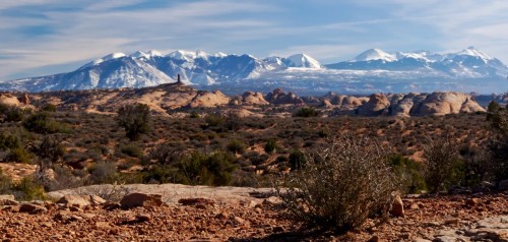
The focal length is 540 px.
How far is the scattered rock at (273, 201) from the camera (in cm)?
909.0
